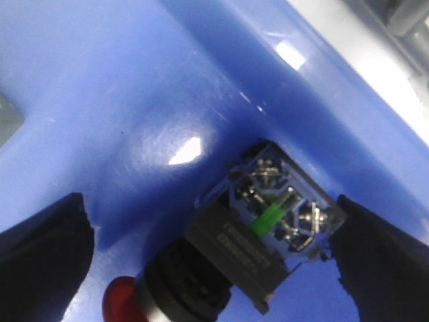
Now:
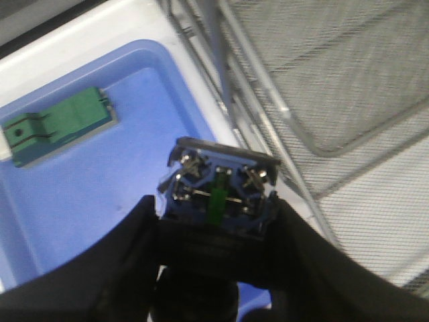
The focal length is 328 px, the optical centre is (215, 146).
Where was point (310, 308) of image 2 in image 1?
on the gripper
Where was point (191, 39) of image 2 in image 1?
out of view
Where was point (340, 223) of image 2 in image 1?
out of view
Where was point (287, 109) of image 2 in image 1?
out of view
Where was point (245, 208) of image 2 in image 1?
moved
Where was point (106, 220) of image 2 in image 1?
out of view
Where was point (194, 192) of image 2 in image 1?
moved
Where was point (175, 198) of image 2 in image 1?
moved
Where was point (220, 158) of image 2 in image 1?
moved
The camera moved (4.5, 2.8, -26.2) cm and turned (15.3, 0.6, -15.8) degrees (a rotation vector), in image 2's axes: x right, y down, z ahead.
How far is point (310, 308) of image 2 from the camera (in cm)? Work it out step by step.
Match in image 1: it moves with the camera, so can't triangulate
Estimated depth ~ 7.8 cm
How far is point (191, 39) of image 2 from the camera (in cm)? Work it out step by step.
Match in image 1: out of view, so can't triangulate
Estimated depth ~ 40.1 cm
